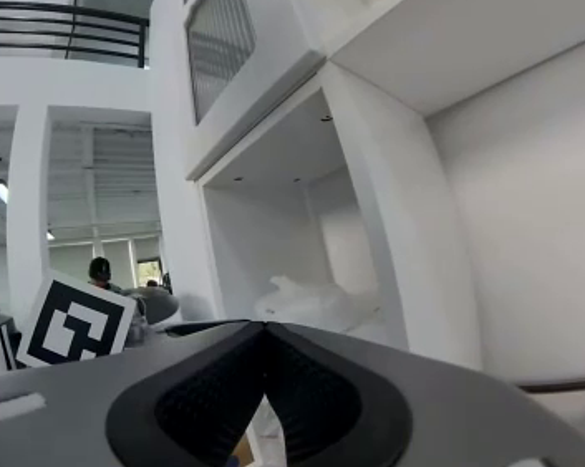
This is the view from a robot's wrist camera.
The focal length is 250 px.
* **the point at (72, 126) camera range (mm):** 1526
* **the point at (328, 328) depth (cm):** 27
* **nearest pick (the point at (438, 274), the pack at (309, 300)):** point at (438, 274)
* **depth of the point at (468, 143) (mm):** 300
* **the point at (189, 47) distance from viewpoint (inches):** 14
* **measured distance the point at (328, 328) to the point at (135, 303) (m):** 0.20
